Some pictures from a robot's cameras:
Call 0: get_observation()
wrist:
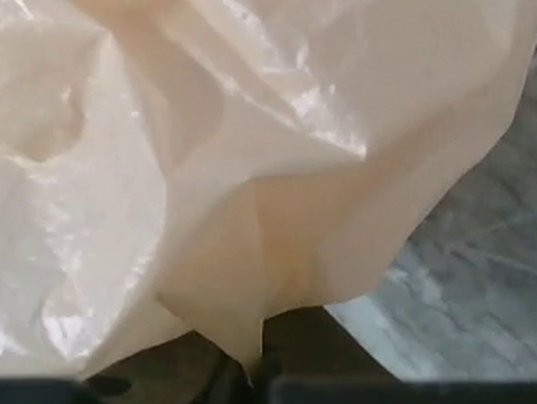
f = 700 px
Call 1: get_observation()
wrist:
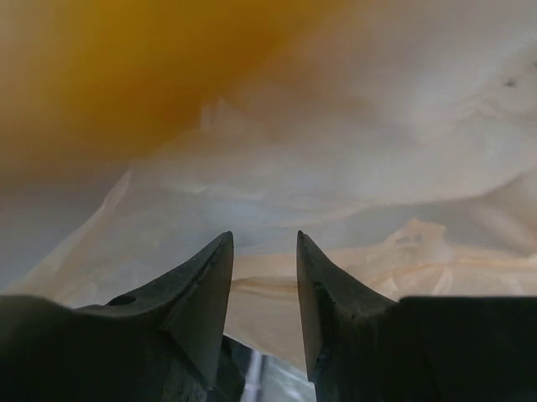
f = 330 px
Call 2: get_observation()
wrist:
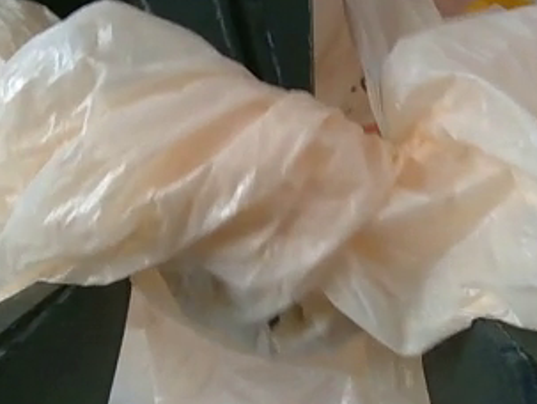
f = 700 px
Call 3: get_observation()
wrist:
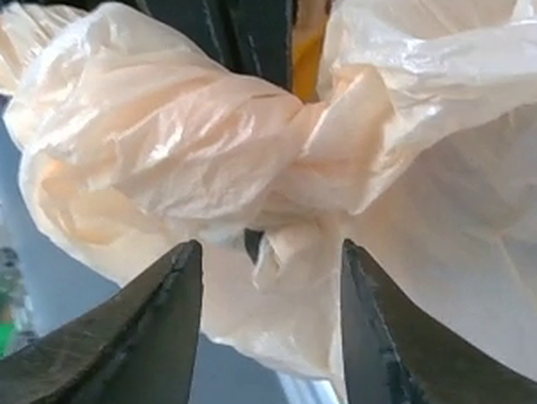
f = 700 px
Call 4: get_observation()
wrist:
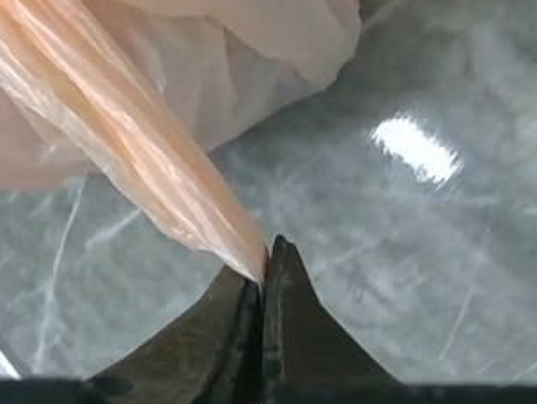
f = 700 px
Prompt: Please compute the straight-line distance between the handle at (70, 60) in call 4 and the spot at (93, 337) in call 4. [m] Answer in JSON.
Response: {"value_m": 0.276}

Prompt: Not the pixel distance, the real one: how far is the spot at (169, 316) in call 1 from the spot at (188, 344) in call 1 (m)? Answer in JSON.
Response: {"value_m": 0.017}

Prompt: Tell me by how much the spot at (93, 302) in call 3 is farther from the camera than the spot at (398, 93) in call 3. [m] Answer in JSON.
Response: {"value_m": 0.584}

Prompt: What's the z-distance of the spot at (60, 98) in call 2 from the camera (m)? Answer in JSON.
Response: {"value_m": 0.107}

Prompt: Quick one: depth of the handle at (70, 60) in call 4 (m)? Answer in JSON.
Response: {"value_m": 0.143}

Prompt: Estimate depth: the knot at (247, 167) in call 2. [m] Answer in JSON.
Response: {"value_m": 0.103}

